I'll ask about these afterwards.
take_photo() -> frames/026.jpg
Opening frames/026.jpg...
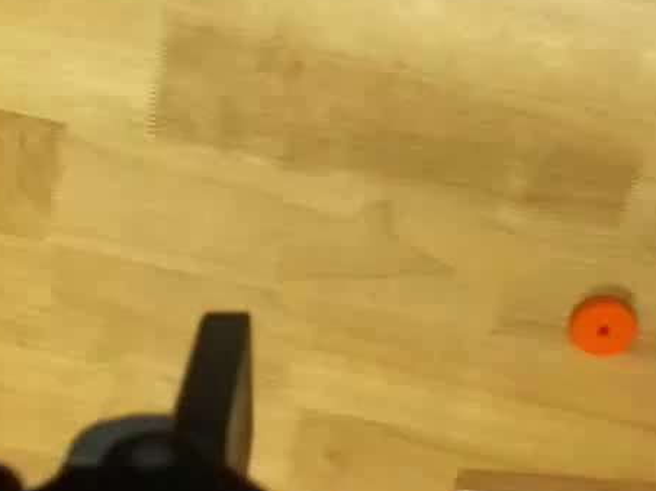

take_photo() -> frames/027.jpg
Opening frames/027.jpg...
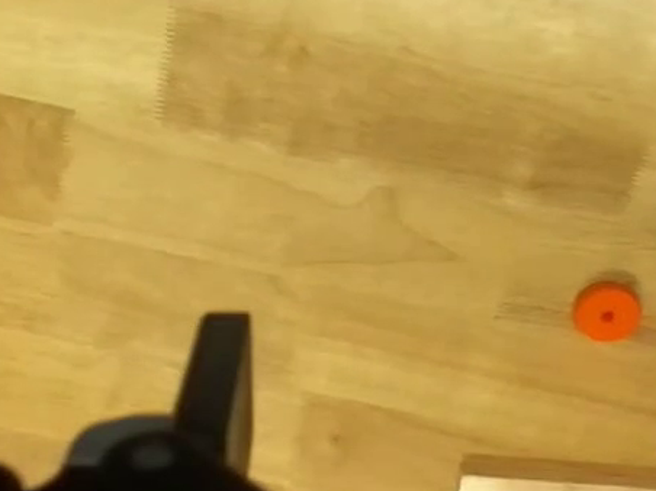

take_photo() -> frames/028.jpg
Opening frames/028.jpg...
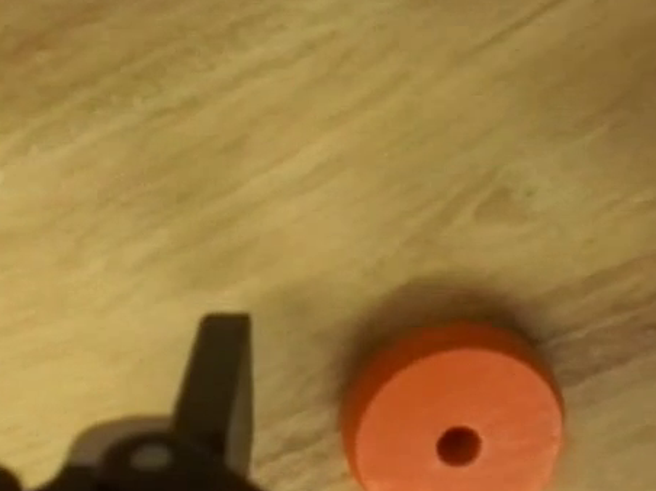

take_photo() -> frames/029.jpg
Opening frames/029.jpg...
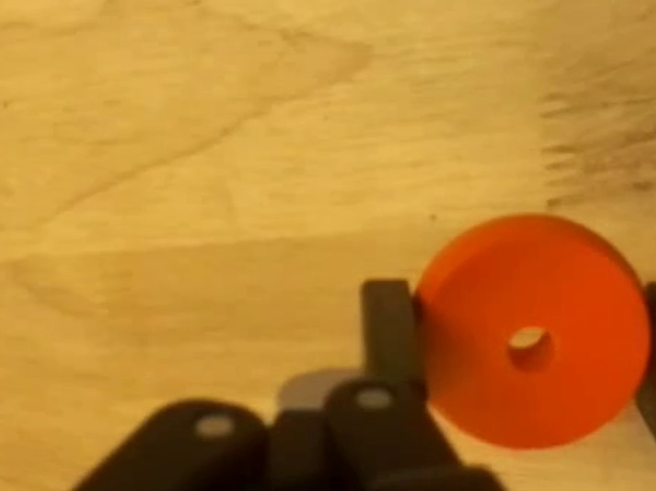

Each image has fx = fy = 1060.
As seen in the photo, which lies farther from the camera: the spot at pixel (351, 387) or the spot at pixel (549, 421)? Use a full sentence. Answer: Comparing the spot at pixel (351, 387) with the spot at pixel (549, 421), the object at greater depth is the spot at pixel (549, 421).
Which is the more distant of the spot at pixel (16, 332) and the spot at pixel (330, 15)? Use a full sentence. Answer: Of the spot at pixel (16, 332) and the spot at pixel (330, 15), the one with the larger depth is the spot at pixel (16, 332).
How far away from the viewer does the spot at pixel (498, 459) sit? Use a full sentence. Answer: The spot at pixel (498, 459) appears at a camera distance of 8.6in.
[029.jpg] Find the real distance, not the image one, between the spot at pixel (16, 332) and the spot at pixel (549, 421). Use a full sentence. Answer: From the spot at pixel (16, 332) to the spot at pixel (549, 421) it is 6.2in.
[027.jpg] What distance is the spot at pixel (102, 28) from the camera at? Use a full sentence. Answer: The z-distance from the camera to the spot at pixel (102, 28) is 23.0in.
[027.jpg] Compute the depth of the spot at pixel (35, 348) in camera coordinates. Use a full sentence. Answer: The distance from the camera to the spot at pixel (35, 348) is 26.8in.
